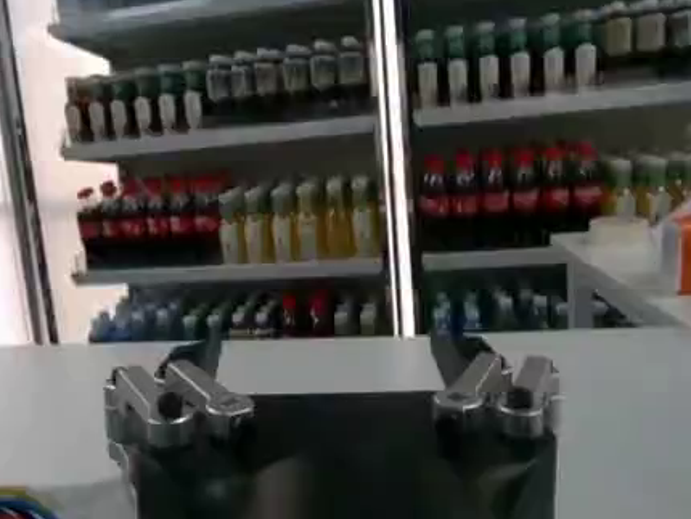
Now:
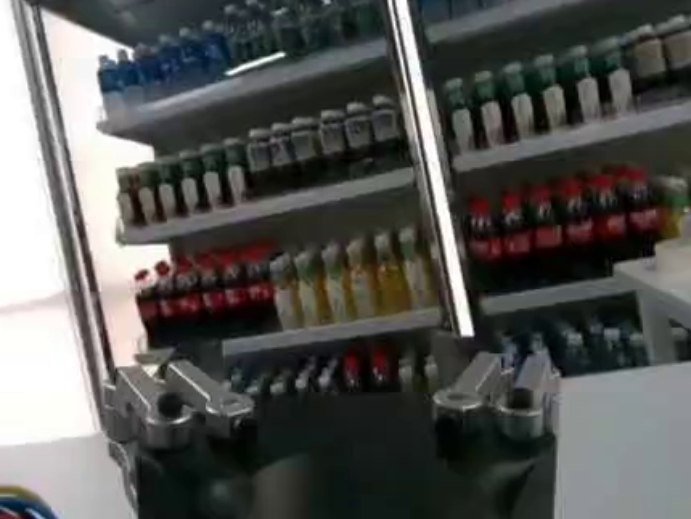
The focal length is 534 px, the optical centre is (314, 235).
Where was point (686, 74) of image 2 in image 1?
[653, 57]
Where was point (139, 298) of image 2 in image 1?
[80, 216]
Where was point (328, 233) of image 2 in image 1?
[281, 171]
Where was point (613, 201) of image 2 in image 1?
[560, 174]
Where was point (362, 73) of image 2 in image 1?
[335, 10]
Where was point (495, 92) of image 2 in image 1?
[466, 49]
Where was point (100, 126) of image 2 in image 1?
[51, 28]
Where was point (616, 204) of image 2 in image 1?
[563, 177]
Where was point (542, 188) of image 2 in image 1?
[496, 153]
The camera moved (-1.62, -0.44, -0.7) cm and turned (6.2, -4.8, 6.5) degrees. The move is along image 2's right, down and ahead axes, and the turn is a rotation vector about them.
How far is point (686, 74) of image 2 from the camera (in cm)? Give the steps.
Match in image 1: (653, 57)
Lens distortion: small
With the camera's turn undone = (653, 57) rotated by (-6.2, 4.8, -6.5) degrees = (686, 71)
Shift in y = 71 − 74 = -3 px, too small to triangulate
Depth ≈ 121.9 cm
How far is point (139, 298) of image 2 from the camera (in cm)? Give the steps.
Match in image 1: (80, 216)
Lens distortion: small
With the camera's turn undone = (80, 216) rotated by (-6.2, 4.8, -6.5) degrees = (133, 297)
Shift in x = 133 − 139 = -6 px, too small to triangulate
Depth ≈ 157.0 cm
